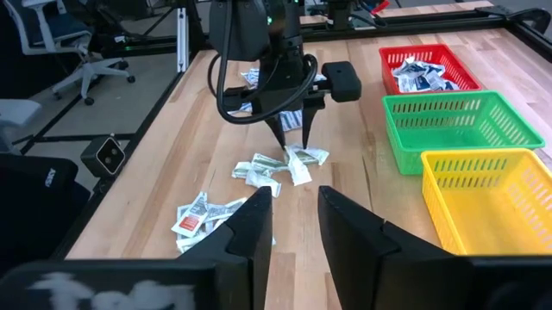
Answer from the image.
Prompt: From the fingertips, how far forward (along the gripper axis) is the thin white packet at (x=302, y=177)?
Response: Approximately 24.7 cm.

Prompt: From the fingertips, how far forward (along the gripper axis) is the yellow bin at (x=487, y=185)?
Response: Approximately 19.4 cm.

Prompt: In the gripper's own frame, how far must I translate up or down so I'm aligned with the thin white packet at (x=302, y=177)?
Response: Go 10.8 cm down.

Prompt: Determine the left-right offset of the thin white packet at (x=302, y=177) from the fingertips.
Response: I'd say 2.6 cm right.

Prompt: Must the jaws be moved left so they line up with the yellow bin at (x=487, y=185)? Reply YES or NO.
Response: NO

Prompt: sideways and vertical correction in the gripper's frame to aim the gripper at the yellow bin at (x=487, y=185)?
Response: Shift 23.7 cm right and 9.3 cm down.

